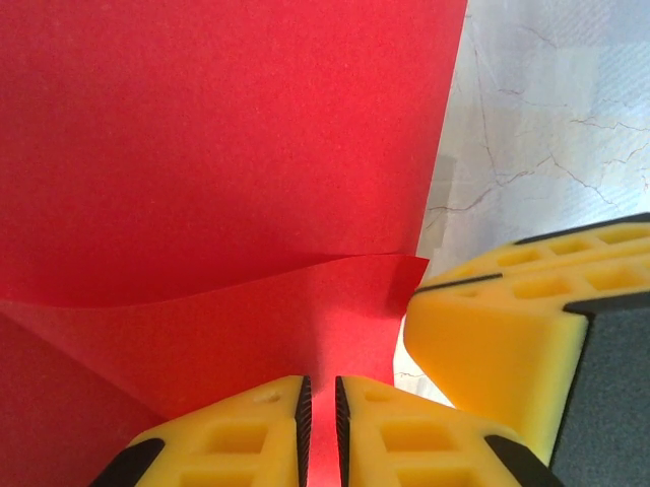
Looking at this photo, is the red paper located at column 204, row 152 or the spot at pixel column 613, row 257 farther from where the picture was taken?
the spot at pixel column 613, row 257
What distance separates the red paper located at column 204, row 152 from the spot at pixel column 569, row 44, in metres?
roughly 0.128 metres
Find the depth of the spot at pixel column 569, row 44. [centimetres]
roughly 12.7 centimetres
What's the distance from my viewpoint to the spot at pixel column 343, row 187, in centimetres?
roughly 8.3 centimetres
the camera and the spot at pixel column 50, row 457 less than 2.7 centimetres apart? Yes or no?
no
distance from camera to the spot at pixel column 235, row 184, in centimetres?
roughly 6.8 centimetres
